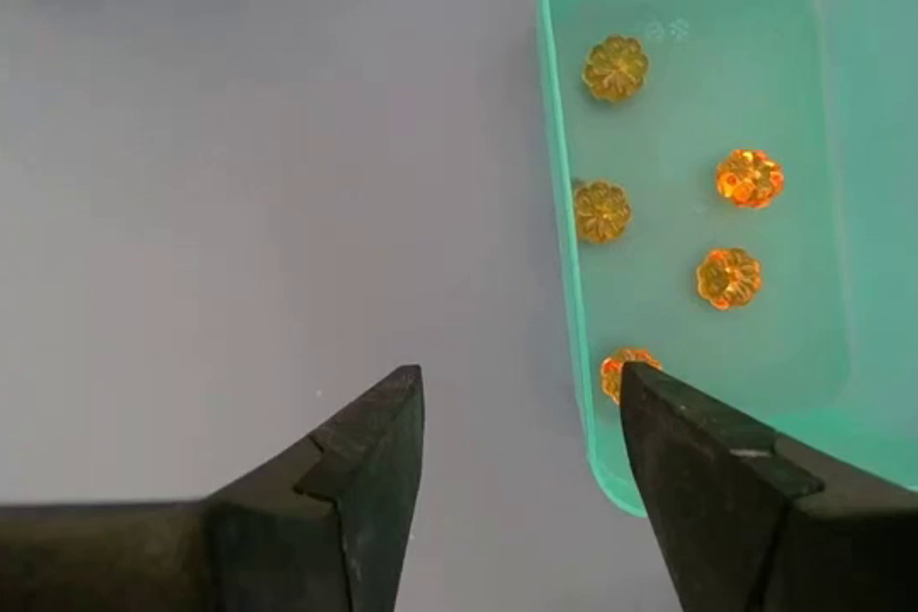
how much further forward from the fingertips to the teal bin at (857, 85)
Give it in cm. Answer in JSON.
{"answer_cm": 12.4}
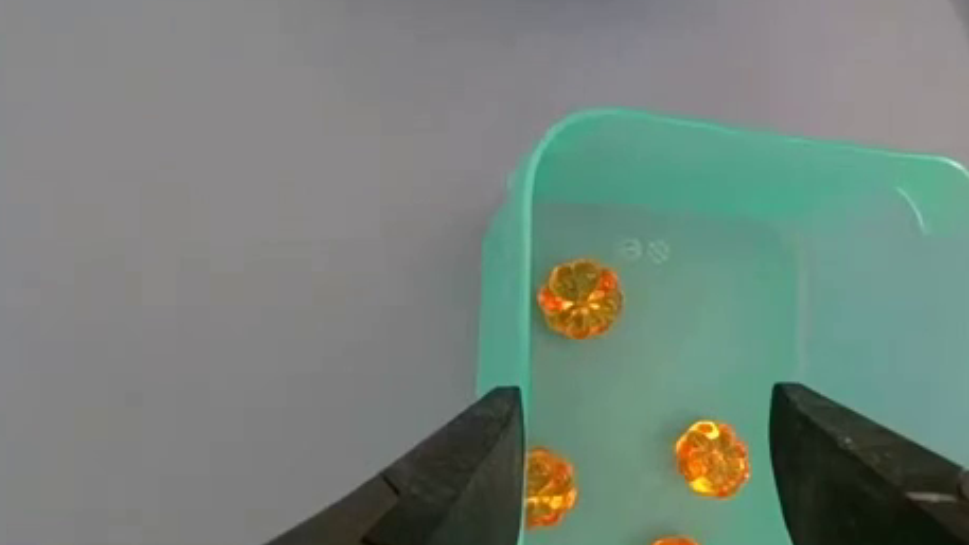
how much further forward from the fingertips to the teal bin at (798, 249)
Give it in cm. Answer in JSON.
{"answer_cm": 12.5}
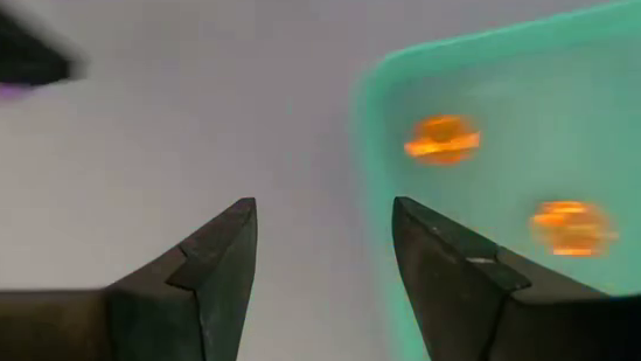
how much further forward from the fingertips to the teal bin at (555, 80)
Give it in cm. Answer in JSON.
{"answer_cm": 6.1}
